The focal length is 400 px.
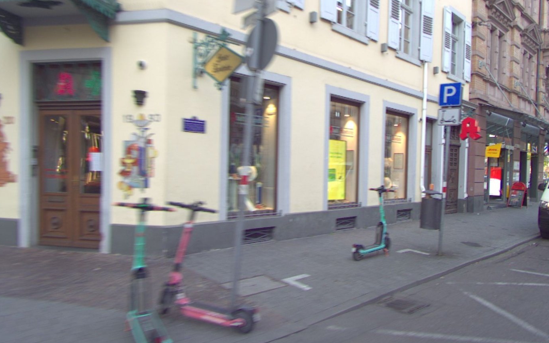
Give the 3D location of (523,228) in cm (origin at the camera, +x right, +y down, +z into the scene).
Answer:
(699, 155, 1098)

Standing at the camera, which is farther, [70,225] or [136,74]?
[70,225]

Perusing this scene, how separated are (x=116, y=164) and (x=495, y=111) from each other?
14.7 meters

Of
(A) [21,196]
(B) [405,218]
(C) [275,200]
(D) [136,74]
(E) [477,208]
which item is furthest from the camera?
(E) [477,208]

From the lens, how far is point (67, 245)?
22.5ft

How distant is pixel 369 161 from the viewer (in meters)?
10.1

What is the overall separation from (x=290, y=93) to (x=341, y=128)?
6.84ft

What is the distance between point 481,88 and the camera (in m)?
14.8

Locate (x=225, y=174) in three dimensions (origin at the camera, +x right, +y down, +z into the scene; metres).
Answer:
(-1.01, 0.07, 8.35)

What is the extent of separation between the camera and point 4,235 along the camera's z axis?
693cm

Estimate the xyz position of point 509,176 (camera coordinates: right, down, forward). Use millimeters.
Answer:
(10140, 206, 16923)

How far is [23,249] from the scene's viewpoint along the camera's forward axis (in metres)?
6.62

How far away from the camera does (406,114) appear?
11736 millimetres

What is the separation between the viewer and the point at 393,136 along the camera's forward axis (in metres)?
12.0

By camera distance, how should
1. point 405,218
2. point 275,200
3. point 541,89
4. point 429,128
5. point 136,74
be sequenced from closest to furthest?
1. point 136,74
2. point 275,200
3. point 405,218
4. point 429,128
5. point 541,89

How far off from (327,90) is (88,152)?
5141 mm

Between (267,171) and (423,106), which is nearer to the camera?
(267,171)

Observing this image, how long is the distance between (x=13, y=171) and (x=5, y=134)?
2.07ft

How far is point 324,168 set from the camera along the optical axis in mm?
8951

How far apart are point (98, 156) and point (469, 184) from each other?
13.2 metres

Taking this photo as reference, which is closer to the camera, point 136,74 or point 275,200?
point 136,74

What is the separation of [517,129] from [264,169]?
1421 cm

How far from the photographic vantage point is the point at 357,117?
33.3ft
